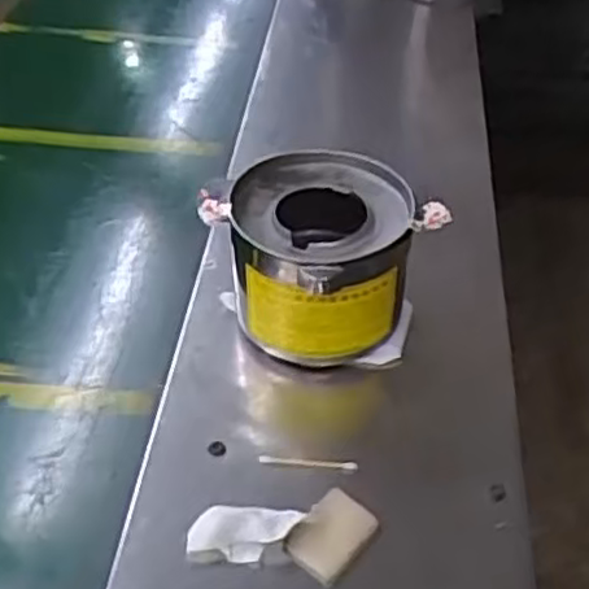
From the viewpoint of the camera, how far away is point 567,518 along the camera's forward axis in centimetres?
138.0

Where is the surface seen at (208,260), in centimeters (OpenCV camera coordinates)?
(-7.6, -3.1, 75.0)

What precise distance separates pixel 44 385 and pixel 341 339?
0.802ft

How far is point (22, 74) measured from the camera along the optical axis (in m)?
1.16

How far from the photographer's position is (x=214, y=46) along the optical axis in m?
1.11

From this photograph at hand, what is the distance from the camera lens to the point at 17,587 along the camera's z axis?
1.872ft

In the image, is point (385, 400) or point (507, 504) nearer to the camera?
point (507, 504)

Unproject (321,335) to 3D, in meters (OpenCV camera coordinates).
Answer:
(0.020, 0.030, 0.630)

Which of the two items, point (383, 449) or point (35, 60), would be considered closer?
point (383, 449)

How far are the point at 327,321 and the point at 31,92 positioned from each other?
29.81 inches

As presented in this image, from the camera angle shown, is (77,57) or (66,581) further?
(77,57)

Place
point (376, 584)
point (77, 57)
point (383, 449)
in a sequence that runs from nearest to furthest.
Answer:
point (376, 584)
point (383, 449)
point (77, 57)

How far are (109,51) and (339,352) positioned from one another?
2.075ft

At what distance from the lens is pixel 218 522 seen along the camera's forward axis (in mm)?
555

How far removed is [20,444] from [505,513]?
1.169ft

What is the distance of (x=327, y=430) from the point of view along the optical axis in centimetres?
64.3

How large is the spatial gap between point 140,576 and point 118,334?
0.24 m

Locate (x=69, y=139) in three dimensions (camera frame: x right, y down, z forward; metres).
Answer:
(-0.249, -0.172, 0.936)

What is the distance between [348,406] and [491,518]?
135 mm

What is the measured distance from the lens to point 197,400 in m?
0.64

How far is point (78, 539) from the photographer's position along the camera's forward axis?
59.3 centimetres

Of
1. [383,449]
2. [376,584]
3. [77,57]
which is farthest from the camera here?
[77,57]

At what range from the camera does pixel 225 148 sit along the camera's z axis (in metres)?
0.93
